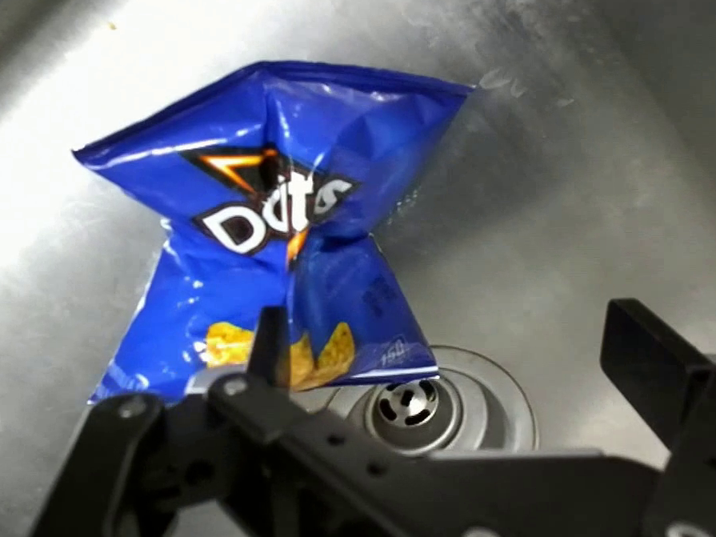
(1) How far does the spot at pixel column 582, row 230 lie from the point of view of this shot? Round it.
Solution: ~27 centimetres
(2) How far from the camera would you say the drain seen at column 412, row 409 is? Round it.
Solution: ~31 centimetres
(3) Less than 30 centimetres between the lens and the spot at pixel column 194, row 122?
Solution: Yep
